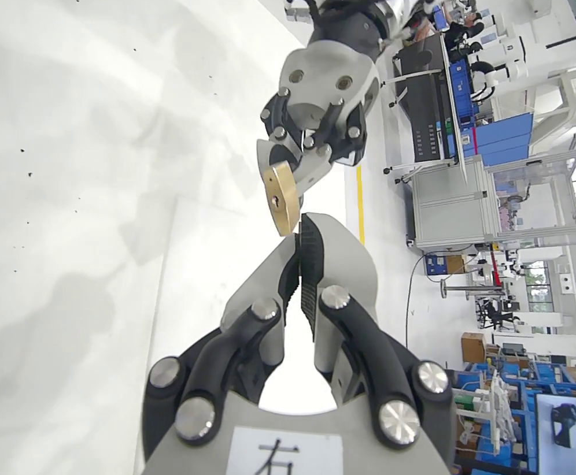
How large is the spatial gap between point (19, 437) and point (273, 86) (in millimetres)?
532

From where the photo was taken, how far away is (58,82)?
9.24 inches

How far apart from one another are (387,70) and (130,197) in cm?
430.5

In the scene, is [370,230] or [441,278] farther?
[441,278]

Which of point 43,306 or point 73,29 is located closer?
point 43,306

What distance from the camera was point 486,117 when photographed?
5598 millimetres

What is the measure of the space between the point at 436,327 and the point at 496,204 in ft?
6.655

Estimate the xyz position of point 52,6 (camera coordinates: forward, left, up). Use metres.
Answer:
(0.230, 0.225, 0.222)

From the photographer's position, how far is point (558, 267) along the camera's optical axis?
200.90 inches

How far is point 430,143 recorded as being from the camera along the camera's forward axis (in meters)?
2.957

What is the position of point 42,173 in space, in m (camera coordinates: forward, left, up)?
(0.222, 0.211, 0.056)

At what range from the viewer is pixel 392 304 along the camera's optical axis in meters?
2.760

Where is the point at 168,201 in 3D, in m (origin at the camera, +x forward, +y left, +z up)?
(0.305, 0.133, 0.040)

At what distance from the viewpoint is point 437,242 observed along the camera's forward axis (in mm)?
3146

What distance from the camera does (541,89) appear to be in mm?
5308

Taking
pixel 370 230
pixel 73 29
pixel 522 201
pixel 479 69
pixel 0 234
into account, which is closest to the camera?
pixel 0 234

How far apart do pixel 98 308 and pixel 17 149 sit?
15.2 centimetres

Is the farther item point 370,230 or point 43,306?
point 370,230

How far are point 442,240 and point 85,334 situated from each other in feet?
11.417

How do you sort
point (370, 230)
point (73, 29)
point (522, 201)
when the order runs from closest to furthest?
point (73, 29) < point (370, 230) < point (522, 201)

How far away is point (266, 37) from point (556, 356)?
24.331 ft

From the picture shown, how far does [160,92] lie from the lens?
12.18 inches

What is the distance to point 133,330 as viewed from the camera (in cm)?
26.4
